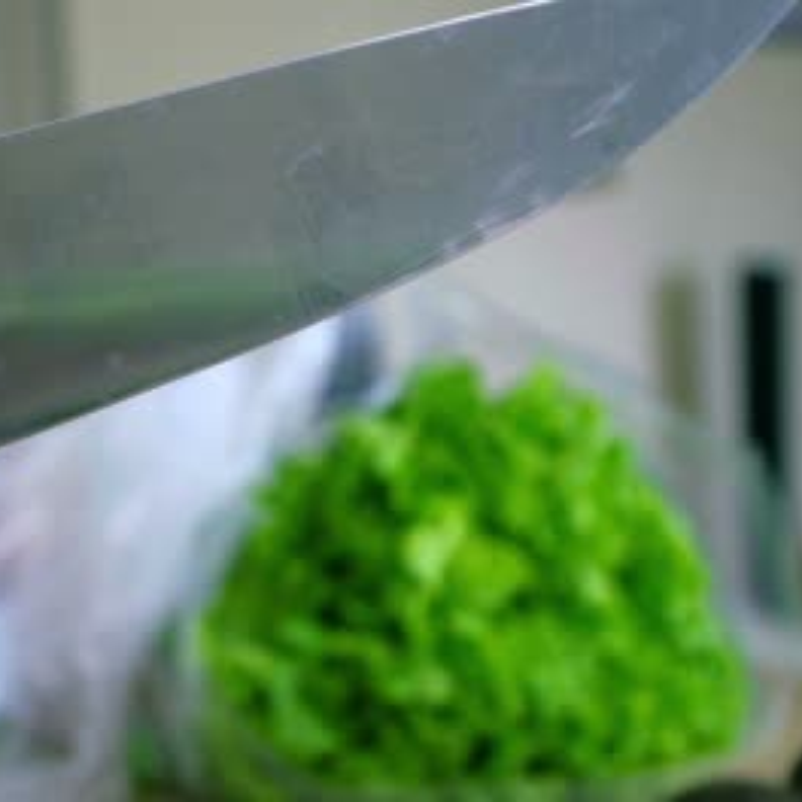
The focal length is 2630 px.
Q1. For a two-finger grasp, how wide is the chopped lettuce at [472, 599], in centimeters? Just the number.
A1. 19.0

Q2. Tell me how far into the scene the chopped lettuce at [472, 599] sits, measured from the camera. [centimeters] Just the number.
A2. 98.9

